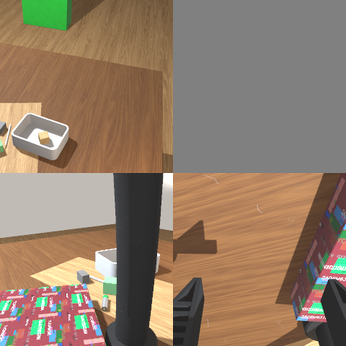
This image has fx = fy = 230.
Measured from the camera, point (188, 263) is 29.2 centimetres away.
The distance from the camera to point (246, 326) is 39.9 centimetres.
Point (237, 294) lies at roughly 34.1 centimetres from the camera.
Of point (227, 340) and point (283, 189), the one sitting further away is point (227, 340).
Relative to the camera, point (246, 331) is deeper than point (300, 208) by 15.7 centimetres.
